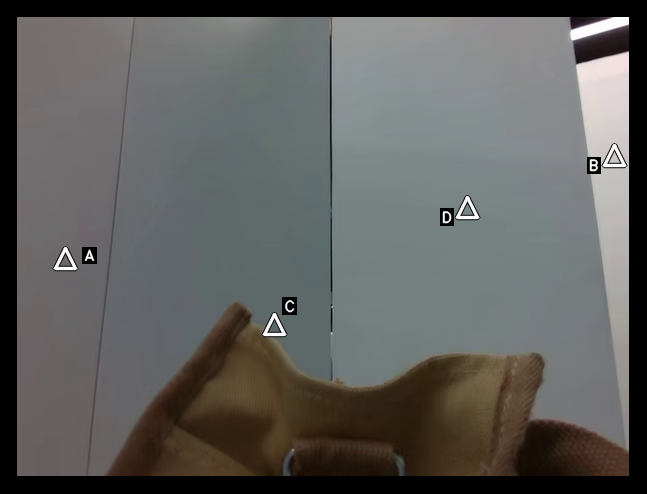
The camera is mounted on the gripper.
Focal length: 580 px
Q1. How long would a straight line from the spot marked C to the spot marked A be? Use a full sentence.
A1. Taking depth into account, the spot marked C and the spot marked A are 30.7 cm apart.

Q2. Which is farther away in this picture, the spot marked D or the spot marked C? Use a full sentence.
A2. In this photo, of the spot marked D and the spot marked C, the more distant one is the spot marked D.

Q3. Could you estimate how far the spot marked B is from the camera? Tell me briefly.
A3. The depth of the spot marked B is 147.6 cm.

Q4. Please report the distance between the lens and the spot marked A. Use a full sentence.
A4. The spot marked A is at a depth of 51.3 cm.

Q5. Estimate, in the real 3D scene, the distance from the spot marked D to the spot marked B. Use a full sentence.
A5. The real-world distance between the spot marked D and the spot marked B is approximately 77.3 cm.

